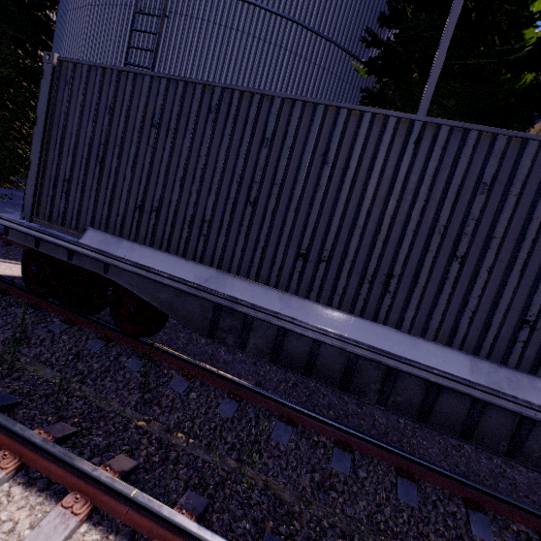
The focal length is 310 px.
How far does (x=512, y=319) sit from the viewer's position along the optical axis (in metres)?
3.42

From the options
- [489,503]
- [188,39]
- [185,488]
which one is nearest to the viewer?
[185,488]

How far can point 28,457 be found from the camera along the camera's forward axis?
2667mm

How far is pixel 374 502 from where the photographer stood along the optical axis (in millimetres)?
3483

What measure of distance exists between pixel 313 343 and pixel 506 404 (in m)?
2.06

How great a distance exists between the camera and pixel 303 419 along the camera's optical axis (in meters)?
4.29

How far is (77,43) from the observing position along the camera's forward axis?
35.7 ft

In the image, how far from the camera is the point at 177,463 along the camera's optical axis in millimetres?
3296

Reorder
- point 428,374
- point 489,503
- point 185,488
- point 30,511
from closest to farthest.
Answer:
1. point 30,511
2. point 185,488
3. point 428,374
4. point 489,503

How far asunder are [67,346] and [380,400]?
4.47m

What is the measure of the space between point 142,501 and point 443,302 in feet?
11.4

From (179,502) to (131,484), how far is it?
513 millimetres

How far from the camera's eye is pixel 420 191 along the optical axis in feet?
11.5

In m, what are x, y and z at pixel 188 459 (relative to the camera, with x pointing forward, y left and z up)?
(3.39, 0.89, -2.03)

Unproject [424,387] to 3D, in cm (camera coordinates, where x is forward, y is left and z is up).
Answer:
(363, -176, -134)

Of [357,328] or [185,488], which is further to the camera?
[357,328]

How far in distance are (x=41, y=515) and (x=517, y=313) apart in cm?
473

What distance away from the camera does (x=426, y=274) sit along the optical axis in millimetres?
3574

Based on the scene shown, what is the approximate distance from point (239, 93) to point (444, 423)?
4.68m

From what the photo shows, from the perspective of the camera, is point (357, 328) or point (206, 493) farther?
point (357, 328)

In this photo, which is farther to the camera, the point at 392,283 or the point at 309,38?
the point at 309,38

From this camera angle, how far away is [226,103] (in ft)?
13.2

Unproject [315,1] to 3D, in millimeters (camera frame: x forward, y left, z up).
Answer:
(9946, -1470, 8826)
